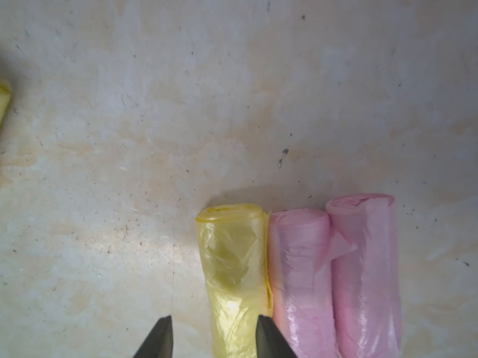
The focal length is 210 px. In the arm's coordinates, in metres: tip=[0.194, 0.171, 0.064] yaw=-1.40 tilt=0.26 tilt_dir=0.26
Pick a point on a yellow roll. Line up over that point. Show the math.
Yellow roll: at (233, 285)
Where the gripper would land: (218, 284)
Offset right in the image ≈ 0.008 m
Offset up in the image ≈ 0.000 m
Image right, in the arm's axes = (cos(yaw), sin(yaw)) = (cos(-1.40), sin(-1.40)) = (0.170, -0.985)
Image up, in the arm's axes = (-sin(yaw), cos(yaw)) = (0.985, 0.170)
Move = offset right · image right + offset up · image up = 0.008 · (0.170, -0.985) + 0.000 · (0.985, 0.170) = (0.001, -0.008) m
Goal = tip + move = (0.194, 0.171) + (0.001, -0.008) = (0.195, 0.163) m
Distance to move = √(0.001² + (-0.008)²) = 0.008 m
Lined up before the move (within 0.02 m)? 0.008 < 0.02, so yes
